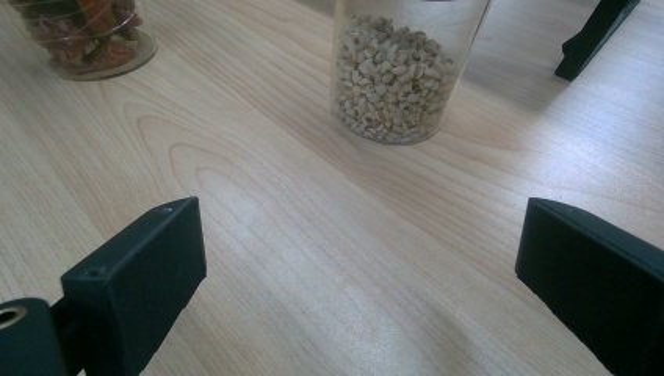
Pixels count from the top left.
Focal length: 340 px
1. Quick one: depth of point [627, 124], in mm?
Looking through the camera, point [627, 124] is about 230 millimetres away.
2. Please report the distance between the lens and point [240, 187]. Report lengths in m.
Measured from the camera, point [240, 187] is 0.184 metres away.
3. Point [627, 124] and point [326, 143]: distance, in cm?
distance from point [627, 124] to point [326, 143] is roughly 20.6 centimetres
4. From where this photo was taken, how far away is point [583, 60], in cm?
The camera sees point [583, 60] at a depth of 25.4 centimetres.
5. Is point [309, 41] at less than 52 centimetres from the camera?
Yes.
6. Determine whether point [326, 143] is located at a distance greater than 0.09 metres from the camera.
Yes.
